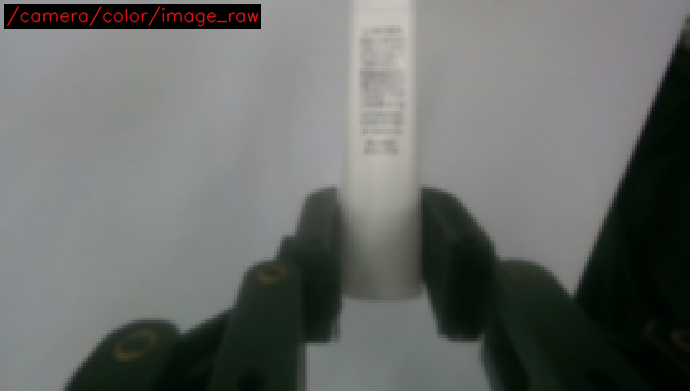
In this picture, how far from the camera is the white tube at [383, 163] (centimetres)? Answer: 9.4cm
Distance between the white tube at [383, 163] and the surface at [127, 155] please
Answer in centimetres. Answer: 14.4cm
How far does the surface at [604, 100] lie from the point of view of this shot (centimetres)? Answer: 21.0cm
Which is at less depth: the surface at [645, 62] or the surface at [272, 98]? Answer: The surface at [272, 98]
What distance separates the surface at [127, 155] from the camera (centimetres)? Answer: 17.5cm
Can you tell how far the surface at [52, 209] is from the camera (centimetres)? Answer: 16.6cm
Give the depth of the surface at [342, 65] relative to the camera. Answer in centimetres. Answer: 19.7cm
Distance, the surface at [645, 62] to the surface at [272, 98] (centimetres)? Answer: 23.0cm
